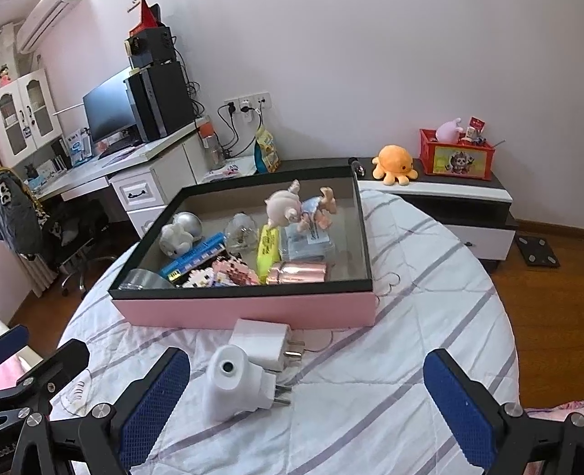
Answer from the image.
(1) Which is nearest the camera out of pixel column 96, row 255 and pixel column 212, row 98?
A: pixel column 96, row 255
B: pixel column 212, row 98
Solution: B
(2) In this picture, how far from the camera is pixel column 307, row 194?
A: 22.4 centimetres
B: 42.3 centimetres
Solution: B
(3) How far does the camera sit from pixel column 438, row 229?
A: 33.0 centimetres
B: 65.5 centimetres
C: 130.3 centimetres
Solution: A
